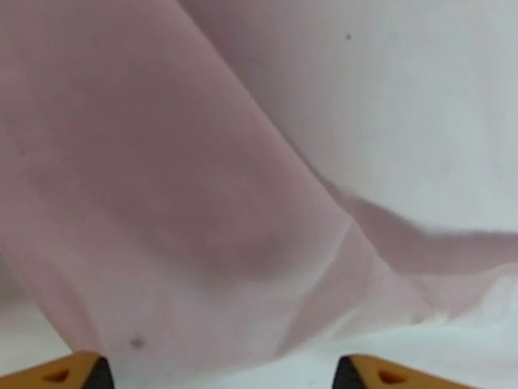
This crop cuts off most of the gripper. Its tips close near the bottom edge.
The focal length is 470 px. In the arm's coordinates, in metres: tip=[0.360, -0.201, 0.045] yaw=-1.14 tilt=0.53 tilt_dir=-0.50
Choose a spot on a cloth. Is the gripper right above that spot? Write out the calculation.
Cloth: pixel (153, 86)
Where the gripper would land: (177, 315)
Offset right in the picture ≈ -0.004 m
Offset up in the picture ≈ 0.058 m
Picture right, in the arm's axes = (cos(yaw), sin(yaw)) = (cos(-1.14), sin(-1.14)) = (0.418, -0.909)
Picture up, in the arm's axes = (-sin(yaw), cos(yaw)) = (0.909, 0.418)
Move = offset right × picture right + offset up × picture up = -0.004 × (0.418, -0.909) + 0.058 × (0.909, 0.418) = (0.051, 0.028) m
Goal = tip + move = (0.360, -0.201) + (0.051, 0.028) = (0.411, -0.173) m
Length of the move = √(0.051² + 0.028²) = 0.058 m
Lined up (within 0.02 m)? 0.058 ≥ 0.02, so no
